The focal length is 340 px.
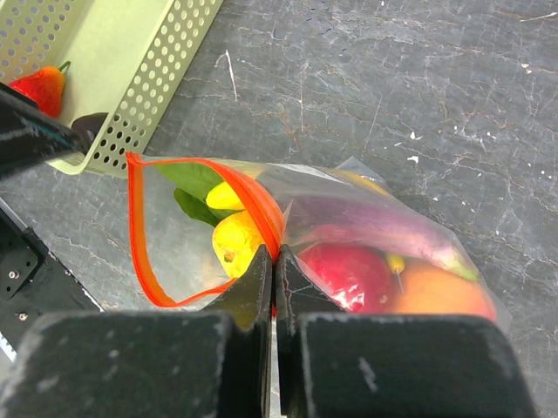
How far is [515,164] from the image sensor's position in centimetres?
32.9

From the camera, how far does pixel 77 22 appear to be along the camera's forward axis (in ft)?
1.497

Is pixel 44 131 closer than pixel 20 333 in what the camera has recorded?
Yes

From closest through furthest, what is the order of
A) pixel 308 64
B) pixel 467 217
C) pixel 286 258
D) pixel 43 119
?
1. pixel 286 258
2. pixel 43 119
3. pixel 467 217
4. pixel 308 64

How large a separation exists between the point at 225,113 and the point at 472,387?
1.310 ft

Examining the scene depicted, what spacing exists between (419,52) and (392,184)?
0.147 m

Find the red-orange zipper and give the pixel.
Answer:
(139,235)

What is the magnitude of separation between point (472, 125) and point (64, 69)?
51.1cm

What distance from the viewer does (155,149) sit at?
0.410 meters

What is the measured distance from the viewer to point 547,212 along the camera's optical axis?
0.318m

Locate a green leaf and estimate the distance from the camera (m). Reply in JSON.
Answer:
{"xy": [191, 178], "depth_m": 0.282}

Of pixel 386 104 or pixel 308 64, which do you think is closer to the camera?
pixel 386 104

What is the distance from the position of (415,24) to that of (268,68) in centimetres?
16.8

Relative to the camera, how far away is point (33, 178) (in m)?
0.444

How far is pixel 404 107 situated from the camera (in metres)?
0.358

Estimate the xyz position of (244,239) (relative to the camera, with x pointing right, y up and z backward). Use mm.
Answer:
(-26, -22, -255)

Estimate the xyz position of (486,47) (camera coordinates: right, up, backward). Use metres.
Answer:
(0.216, 0.169, -0.349)

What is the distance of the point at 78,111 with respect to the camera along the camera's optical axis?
0.441 meters

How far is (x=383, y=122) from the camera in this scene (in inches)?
14.20
